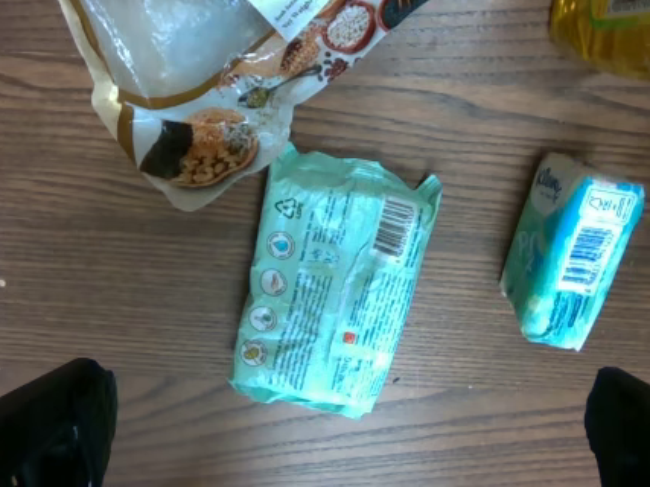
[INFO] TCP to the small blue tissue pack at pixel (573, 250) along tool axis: 9.8 centimetres
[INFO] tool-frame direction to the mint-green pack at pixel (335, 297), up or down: Down
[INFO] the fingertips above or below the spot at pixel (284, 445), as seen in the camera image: Above
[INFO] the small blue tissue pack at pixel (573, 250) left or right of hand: Right
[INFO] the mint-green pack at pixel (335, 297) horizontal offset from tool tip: 0.5 centimetres left
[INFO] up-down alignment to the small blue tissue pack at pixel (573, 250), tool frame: 2.7 centimetres down
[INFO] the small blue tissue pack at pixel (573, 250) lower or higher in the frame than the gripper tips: Higher
